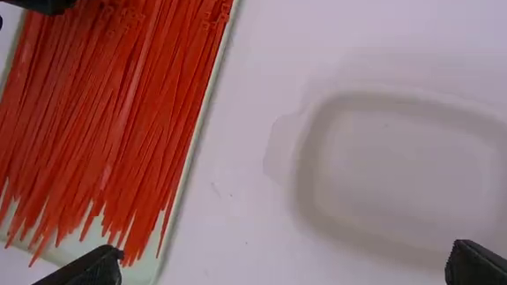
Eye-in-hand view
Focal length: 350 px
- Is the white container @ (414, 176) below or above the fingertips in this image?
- In the image, the white container @ (414, 176) is above the fingertips.
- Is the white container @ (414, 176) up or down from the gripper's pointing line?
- The gripper should go down.
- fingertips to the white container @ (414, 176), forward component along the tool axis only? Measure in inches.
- Around 7.6 inches to go.
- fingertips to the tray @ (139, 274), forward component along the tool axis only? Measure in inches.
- Around 7.3 inches to go.
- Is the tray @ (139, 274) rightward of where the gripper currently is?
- No.
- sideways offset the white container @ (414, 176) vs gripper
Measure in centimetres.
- Estimate: 11.7 centimetres to the right.
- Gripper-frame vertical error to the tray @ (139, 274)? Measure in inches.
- Move 8.4 inches down.
